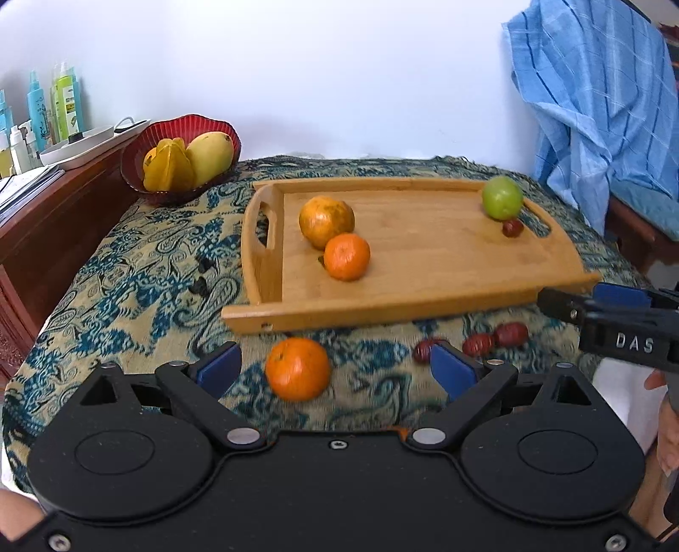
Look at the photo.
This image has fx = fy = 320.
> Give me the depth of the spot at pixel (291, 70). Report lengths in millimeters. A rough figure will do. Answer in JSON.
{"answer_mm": 585}
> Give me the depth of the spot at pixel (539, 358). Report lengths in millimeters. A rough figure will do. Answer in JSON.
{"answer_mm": 217}
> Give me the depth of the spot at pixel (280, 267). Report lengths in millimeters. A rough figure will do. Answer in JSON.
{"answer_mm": 285}
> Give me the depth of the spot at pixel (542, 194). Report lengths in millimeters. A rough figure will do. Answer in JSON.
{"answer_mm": 535}
